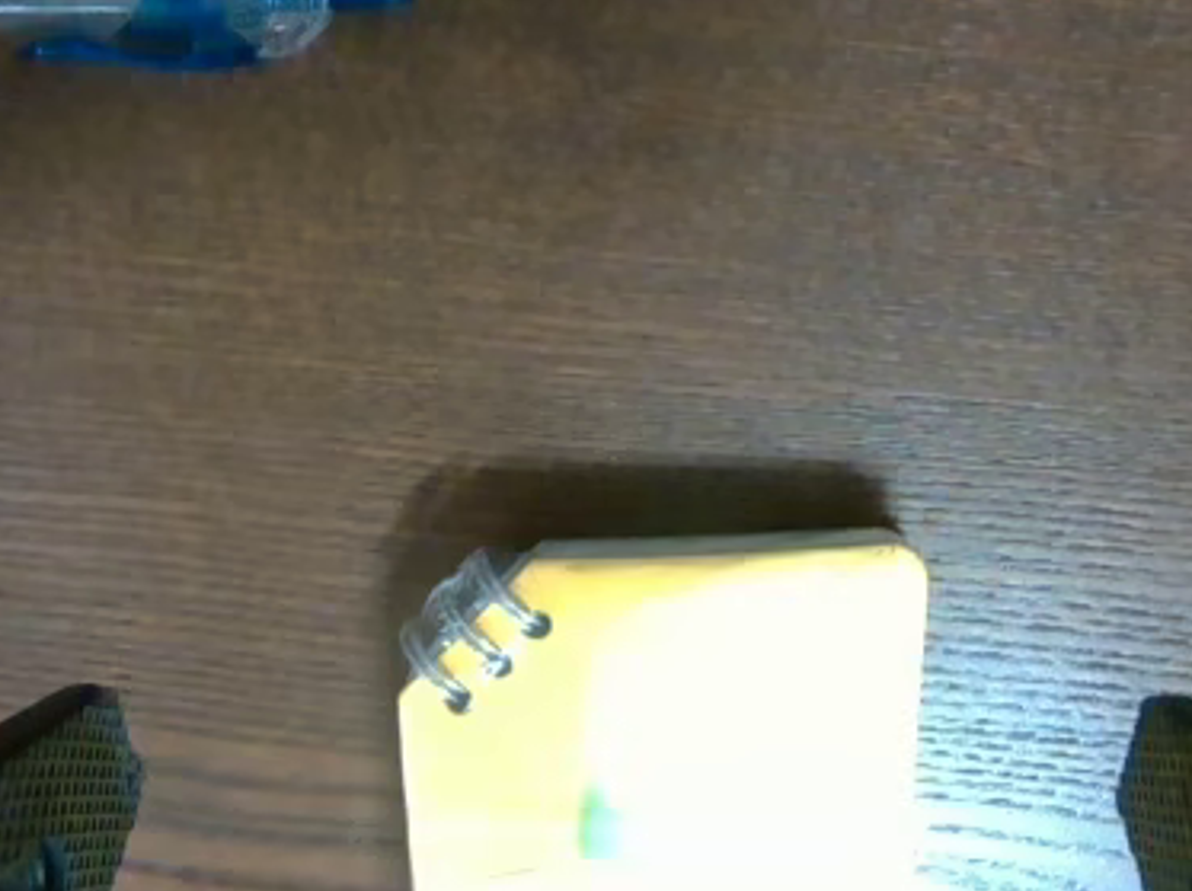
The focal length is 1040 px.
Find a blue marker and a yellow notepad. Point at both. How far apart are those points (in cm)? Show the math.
Blue marker: pixel (177, 7), depth ≈ 13.9 cm
Yellow notepad: pixel (659, 697), depth ≈ 15.5 cm
Gap in the image plane ≈ 11.8 cm
Depth gap = 15.5 - 13.9 = 1.6 cm
Distance = √(gap in the image plane² + depth gap²) = √(11.8² + 1.6²) = 11.9 cm
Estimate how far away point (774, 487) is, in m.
0.165
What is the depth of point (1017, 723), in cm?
17.5
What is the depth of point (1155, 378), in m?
0.163
